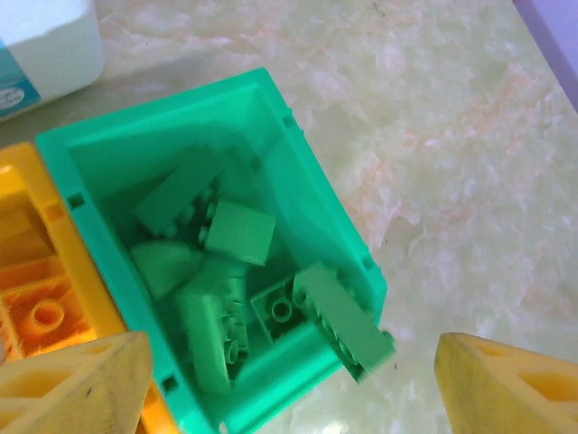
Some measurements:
side offset the orange bin @ (32,272):
left 13 centimeters
fingertips to the green bin @ (336,214) along approach axis:
10 centimeters
the green bin @ (336,214) left-right relation to gripper:
right
